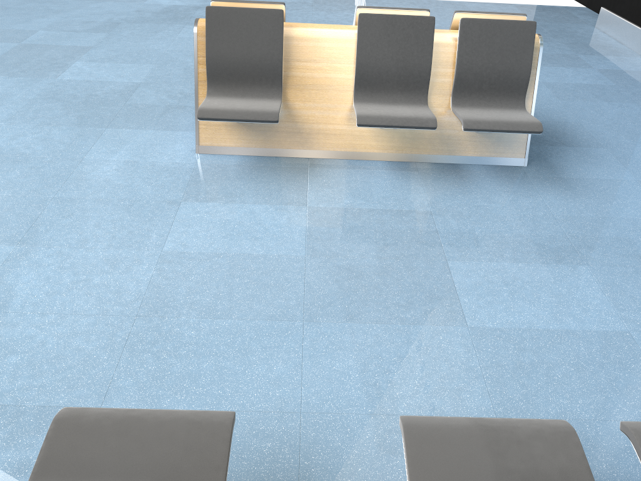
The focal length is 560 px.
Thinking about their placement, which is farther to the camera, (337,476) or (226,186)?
(226,186)

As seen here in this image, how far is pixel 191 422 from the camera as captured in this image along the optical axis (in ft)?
5.02

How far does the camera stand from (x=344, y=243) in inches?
117

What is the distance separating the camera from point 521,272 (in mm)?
2841

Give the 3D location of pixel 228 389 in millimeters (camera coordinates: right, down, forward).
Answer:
(-354, 576, 2142)

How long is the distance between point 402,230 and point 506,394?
1174mm

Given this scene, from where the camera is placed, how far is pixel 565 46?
6445mm

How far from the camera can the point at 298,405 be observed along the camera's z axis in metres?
2.10

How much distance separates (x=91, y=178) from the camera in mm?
3431

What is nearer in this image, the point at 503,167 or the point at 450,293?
the point at 450,293

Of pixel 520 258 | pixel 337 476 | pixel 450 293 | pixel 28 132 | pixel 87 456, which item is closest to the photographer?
pixel 87 456

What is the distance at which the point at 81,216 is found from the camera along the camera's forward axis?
308 centimetres

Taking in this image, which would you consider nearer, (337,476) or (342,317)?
(337,476)

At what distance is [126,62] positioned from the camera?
5.26m

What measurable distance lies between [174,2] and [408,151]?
5054 mm

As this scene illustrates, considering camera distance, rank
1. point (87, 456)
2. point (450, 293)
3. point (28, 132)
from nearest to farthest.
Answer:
point (87, 456) → point (450, 293) → point (28, 132)

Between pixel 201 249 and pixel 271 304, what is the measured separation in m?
0.57

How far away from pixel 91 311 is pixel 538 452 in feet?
6.19

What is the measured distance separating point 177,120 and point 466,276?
2554 millimetres

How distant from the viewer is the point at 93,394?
2094mm

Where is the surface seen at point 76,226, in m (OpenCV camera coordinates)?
(-1.32, -0.08, 3.00)

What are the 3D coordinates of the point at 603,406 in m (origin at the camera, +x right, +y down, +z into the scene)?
(1.10, 0.65, 2.16)

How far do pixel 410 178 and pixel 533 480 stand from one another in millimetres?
2409
